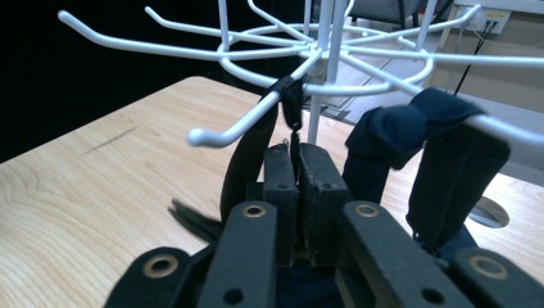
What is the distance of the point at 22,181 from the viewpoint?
1.137 feet

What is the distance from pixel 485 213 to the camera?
0.314 m

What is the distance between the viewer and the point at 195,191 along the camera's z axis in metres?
0.334

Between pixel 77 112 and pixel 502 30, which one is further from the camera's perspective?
pixel 502 30

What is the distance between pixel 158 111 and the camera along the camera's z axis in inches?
18.82

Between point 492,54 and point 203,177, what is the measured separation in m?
1.282

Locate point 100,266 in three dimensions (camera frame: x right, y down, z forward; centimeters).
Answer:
(-16.1, 10.6, 26.0)

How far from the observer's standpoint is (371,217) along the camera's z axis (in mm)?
68

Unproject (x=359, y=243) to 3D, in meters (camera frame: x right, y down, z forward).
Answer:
(0.019, 0.020, 0.061)

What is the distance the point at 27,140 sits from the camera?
71.8cm

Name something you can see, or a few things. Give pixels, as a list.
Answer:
- thin black strap (293, 109)

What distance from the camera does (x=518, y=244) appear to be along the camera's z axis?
0.927 ft

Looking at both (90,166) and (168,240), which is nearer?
(168,240)

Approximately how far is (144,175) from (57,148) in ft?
0.512

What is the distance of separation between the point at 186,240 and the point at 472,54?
132.4 cm

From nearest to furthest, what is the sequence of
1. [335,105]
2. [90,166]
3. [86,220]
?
[86,220] < [90,166] < [335,105]

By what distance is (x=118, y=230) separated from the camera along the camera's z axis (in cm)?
29.2

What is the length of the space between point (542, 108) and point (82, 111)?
1673 mm
